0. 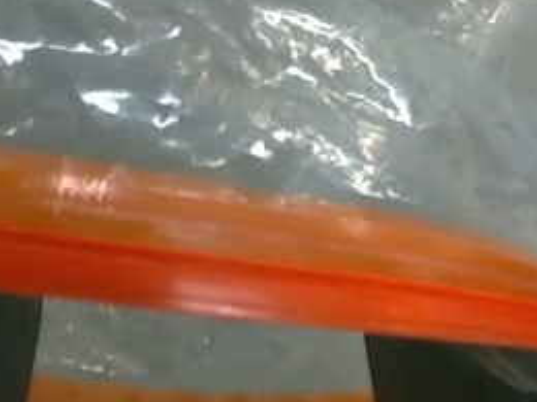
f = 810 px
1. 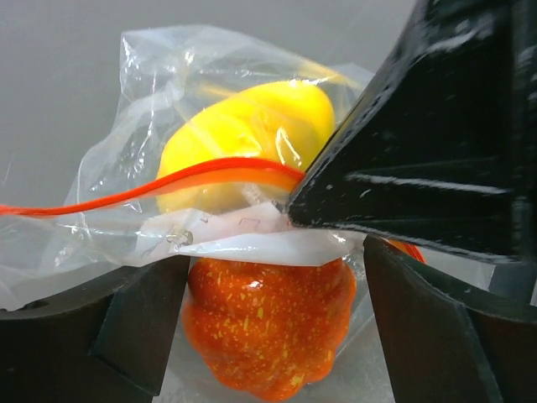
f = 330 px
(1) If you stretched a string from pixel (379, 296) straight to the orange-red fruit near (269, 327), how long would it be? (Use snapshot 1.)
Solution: That's roughly 44 millimeters.
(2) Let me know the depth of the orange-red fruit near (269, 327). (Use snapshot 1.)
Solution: About 124 millimeters.
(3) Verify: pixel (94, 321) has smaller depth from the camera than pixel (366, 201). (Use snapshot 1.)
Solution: yes
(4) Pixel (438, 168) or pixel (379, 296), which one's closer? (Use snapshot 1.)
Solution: Pixel (438, 168), by the look of it.
